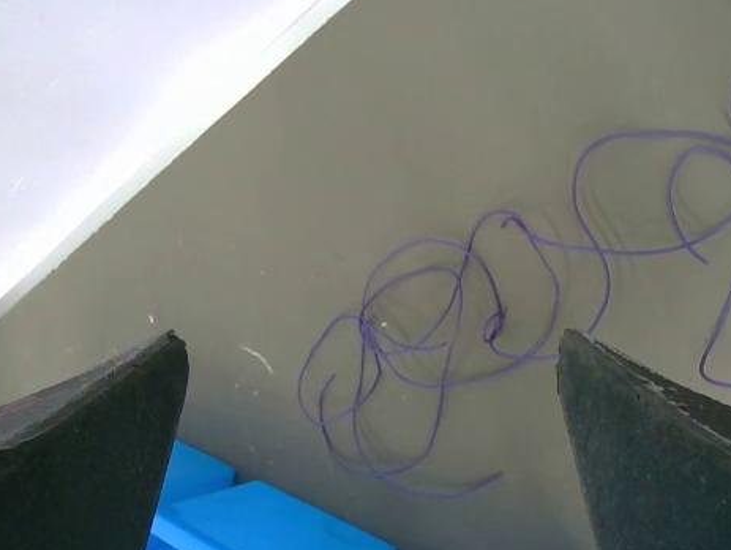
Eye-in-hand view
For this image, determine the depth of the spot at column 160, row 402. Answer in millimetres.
132 millimetres.
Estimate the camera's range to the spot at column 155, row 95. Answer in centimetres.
52.8 centimetres.
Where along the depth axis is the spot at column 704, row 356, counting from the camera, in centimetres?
30.0 centimetres.
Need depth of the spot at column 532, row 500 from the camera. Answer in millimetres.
353 millimetres.
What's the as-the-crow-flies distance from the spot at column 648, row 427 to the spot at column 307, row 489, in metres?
0.383 metres.
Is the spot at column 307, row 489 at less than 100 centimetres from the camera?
Yes.
